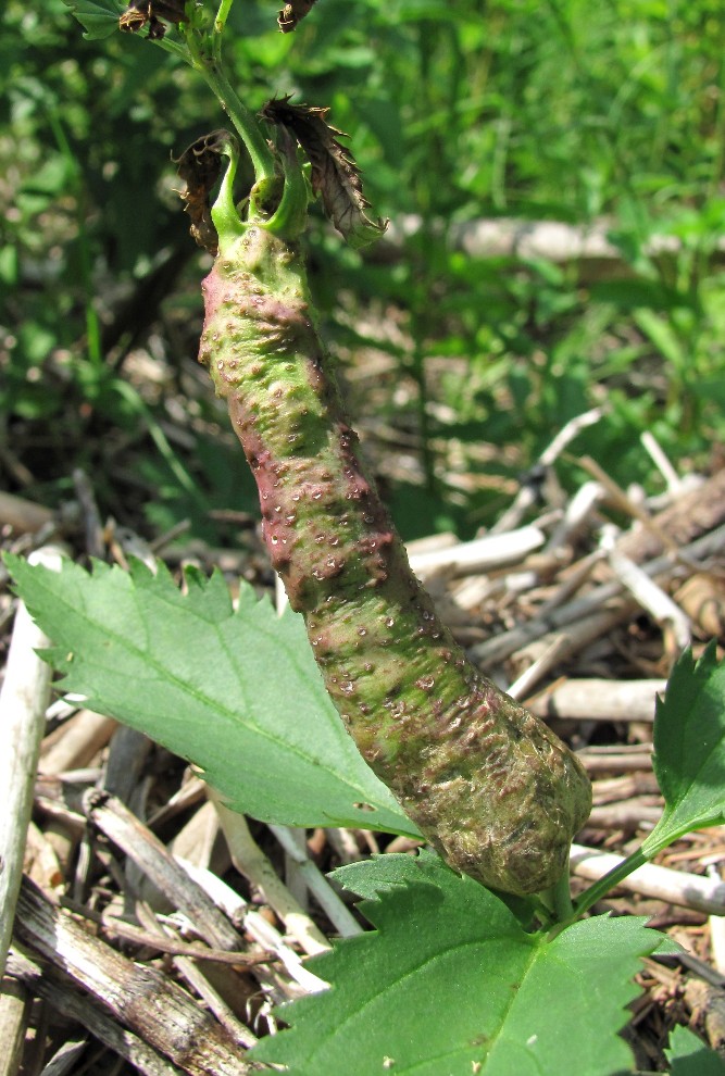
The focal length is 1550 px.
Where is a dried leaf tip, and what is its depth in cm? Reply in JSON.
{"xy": [328, 169], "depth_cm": 18.0}
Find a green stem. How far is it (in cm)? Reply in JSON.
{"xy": [239, 117], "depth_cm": 16.9}
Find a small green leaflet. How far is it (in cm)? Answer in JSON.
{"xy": [209, 687], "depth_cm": 21.4}
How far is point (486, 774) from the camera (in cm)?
18.4
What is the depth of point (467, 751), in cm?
18.4
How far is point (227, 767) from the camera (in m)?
0.200
